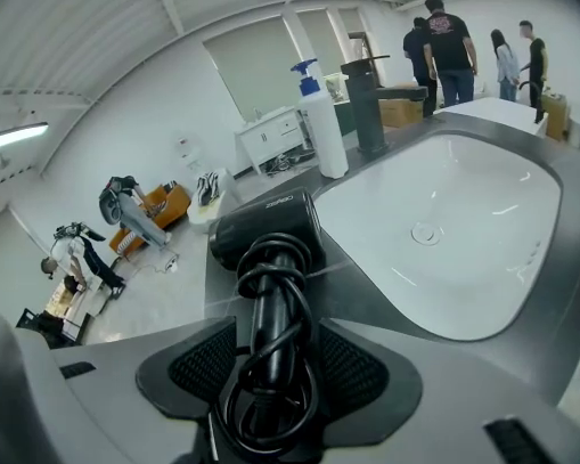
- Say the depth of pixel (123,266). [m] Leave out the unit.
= 2.39
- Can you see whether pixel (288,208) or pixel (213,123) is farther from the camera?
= pixel (213,123)
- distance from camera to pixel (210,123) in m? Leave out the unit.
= 2.47
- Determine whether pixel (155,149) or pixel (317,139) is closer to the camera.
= pixel (317,139)
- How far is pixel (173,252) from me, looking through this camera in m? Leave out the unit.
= 2.02
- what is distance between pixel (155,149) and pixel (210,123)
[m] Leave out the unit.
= 1.06
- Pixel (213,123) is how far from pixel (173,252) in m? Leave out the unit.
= 2.22
